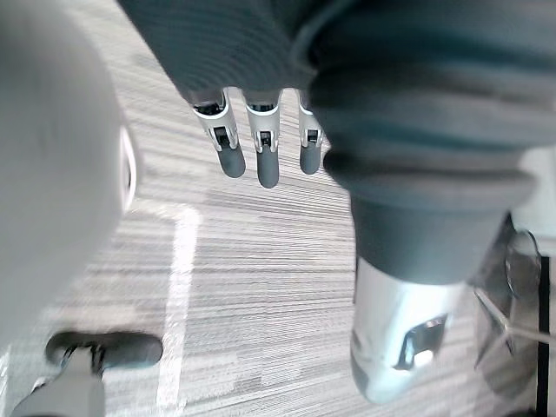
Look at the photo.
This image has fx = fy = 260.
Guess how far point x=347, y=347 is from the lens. The camera is 75.5 cm from point x=347, y=347.
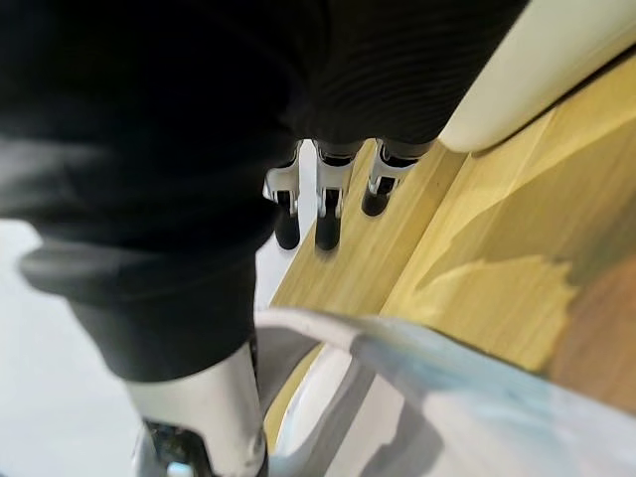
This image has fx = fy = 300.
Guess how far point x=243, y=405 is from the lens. The camera is 6.9 cm from point x=243, y=405.
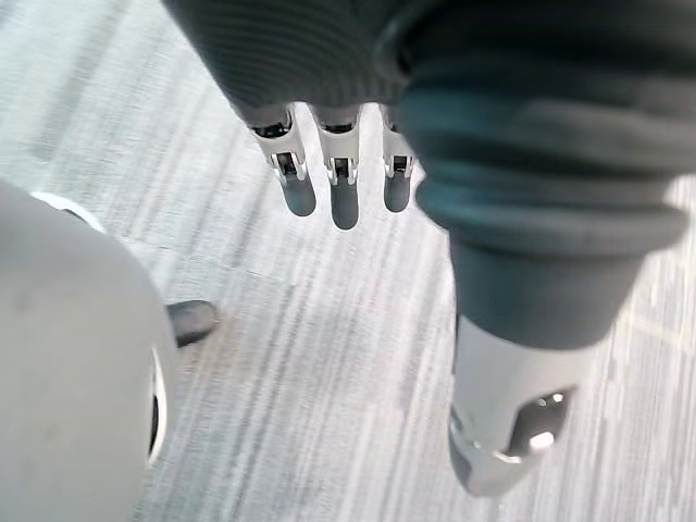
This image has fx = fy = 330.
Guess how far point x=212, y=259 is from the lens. The camera is 52.5 cm from point x=212, y=259.
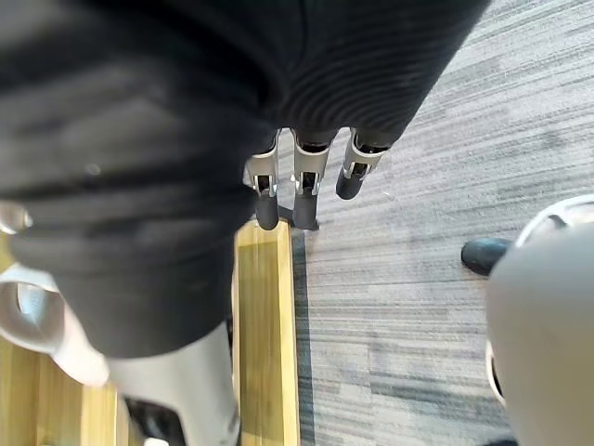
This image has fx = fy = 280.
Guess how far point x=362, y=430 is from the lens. The camera is 58.9 cm from point x=362, y=430.
